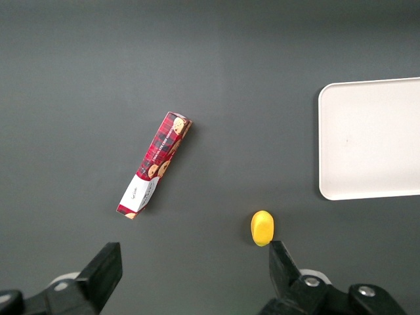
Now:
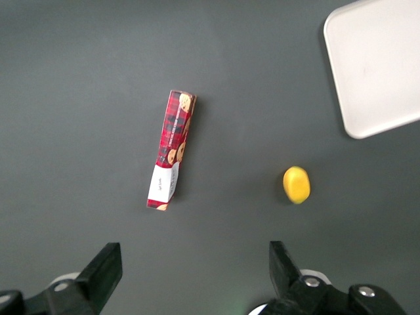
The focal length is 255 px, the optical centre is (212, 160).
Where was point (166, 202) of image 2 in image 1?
[135, 211]
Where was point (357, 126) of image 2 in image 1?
[330, 188]
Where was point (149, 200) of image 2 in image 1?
[120, 205]
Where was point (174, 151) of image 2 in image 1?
[156, 166]
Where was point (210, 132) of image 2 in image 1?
[196, 157]
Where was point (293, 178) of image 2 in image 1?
[260, 220]
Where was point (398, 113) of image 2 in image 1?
[368, 187]
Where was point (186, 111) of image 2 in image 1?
[177, 134]
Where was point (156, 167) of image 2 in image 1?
[135, 176]
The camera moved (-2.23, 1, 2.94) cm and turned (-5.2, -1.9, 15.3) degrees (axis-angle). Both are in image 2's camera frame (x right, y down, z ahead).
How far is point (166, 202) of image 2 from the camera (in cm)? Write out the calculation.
Same point in image 1: (135, 211)
Lens distortion: small
Without the rotation = (135, 211) rotated by (5.2, 1.9, -15.3) degrees = (158, 204)
Shift in x = 158 - 166 = -8 px, too small to triangulate
Estimated depth ≈ 50.8 cm
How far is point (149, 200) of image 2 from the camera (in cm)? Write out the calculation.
Same point in image 1: (120, 205)
Lens distortion: small
Without the rotation = (120, 205) rotated by (5.2, 1.9, -15.3) degrees = (142, 202)
Shift in x = 142 - 149 = -7 px, too small to triangulate
Estimated depth ≈ 50.8 cm
